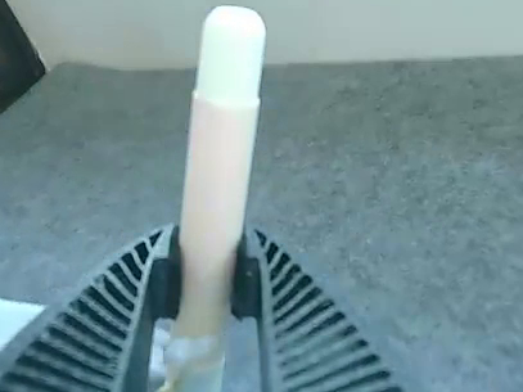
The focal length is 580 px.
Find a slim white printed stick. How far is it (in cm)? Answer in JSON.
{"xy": [230, 64], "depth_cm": 10.9}
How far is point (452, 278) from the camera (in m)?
0.272
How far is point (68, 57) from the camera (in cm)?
70.5
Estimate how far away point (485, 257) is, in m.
0.275
